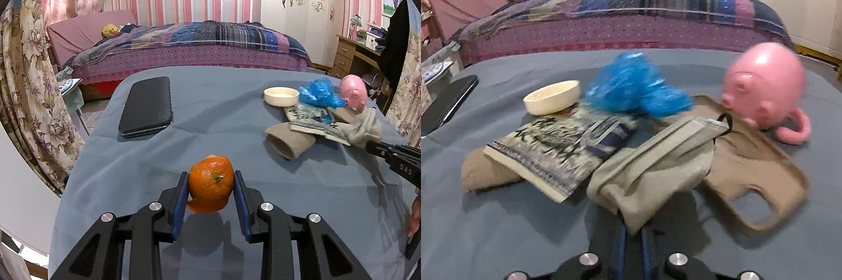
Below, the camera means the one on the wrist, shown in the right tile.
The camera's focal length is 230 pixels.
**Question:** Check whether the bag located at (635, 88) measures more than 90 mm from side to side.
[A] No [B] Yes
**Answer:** [A] No

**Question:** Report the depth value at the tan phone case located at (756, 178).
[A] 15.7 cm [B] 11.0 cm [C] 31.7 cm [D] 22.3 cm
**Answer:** [A] 15.7 cm

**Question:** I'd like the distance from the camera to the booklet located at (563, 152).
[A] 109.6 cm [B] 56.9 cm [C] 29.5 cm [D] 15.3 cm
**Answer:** [D] 15.3 cm

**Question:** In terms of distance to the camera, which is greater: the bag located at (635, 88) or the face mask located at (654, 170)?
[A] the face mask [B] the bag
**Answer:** [B] the bag

